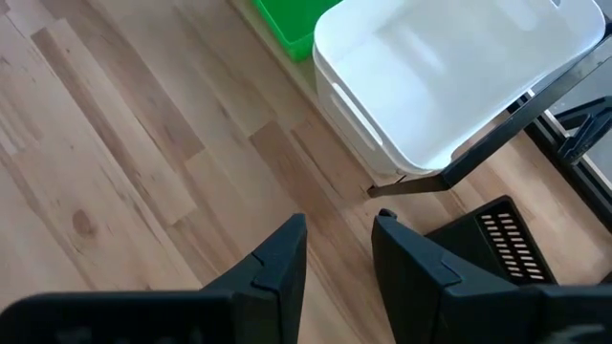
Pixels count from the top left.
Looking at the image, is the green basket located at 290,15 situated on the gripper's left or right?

Left

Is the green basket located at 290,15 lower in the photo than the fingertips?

No

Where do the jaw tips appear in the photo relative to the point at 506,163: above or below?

Below

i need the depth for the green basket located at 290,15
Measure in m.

Around 0.374 meters

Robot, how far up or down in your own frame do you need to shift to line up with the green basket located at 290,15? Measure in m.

0.102 meters up

